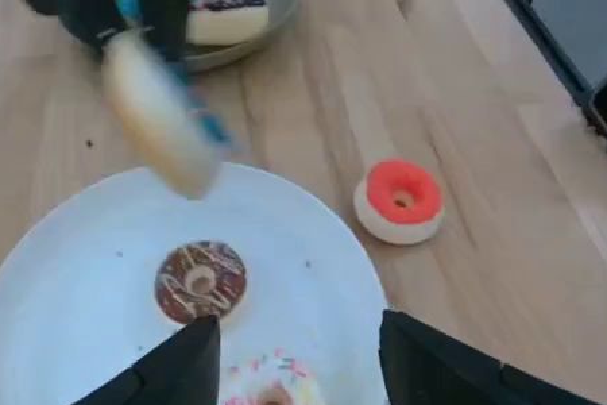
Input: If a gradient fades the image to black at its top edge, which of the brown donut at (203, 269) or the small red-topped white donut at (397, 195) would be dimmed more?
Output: The small red-topped white donut.
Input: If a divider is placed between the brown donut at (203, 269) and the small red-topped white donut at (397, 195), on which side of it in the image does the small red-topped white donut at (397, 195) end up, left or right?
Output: Right.
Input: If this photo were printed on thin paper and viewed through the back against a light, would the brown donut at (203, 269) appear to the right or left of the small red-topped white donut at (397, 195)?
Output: Right.
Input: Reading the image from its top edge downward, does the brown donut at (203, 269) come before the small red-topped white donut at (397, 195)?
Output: No.
